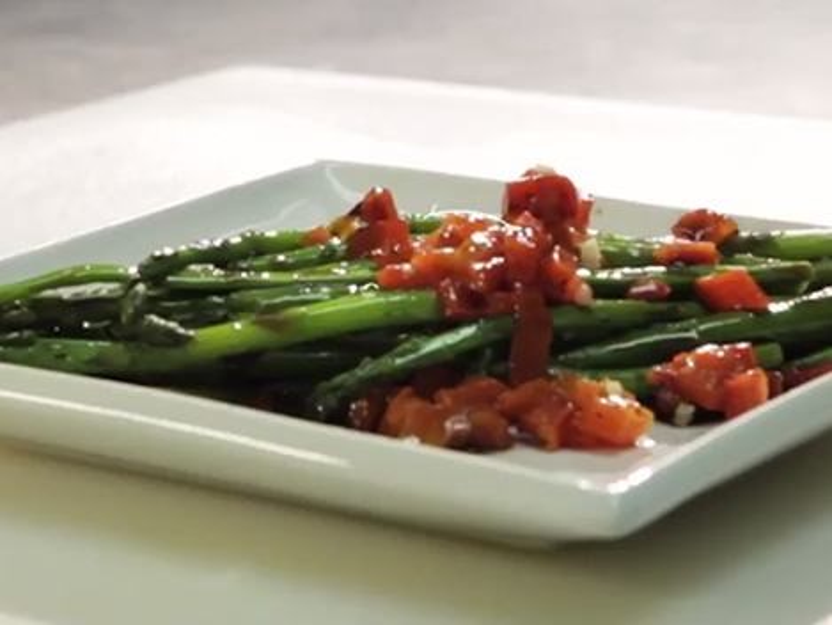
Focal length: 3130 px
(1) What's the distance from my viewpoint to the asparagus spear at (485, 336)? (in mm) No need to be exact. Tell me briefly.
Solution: 978mm from the camera.
